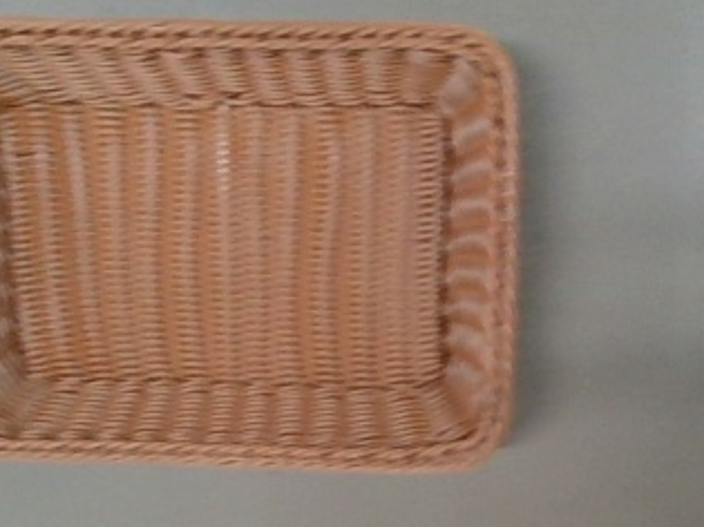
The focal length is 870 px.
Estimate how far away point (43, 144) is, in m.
0.54
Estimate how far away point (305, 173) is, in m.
0.53
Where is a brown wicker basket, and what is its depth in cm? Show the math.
Position in the image: (206, 242)
Edges: (198, 461), (203, 24)
Span in pixels = sqrt((203 - 198)^2 + (461 - 24)^2) = 437 px
Physical span: about 24.8 cm
Distance = focal length * physical span / span in pixels = 870 * 24.8 / 437 = 49.4 cm
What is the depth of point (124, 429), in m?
0.53
